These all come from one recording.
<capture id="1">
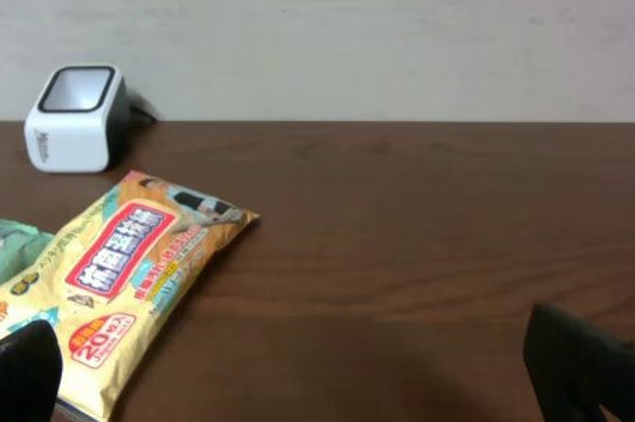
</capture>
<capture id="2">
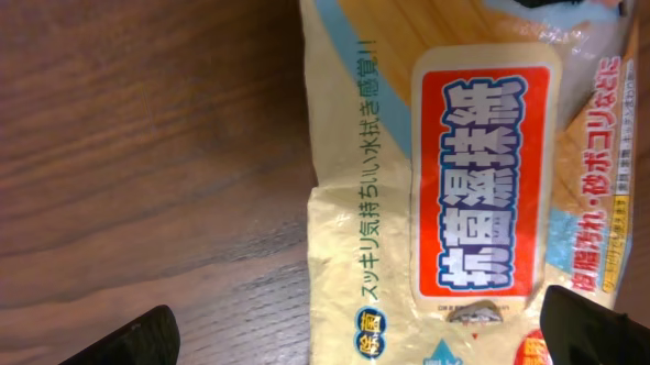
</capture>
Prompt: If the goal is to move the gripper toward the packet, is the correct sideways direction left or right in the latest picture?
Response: right

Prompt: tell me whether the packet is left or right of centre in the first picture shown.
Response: left

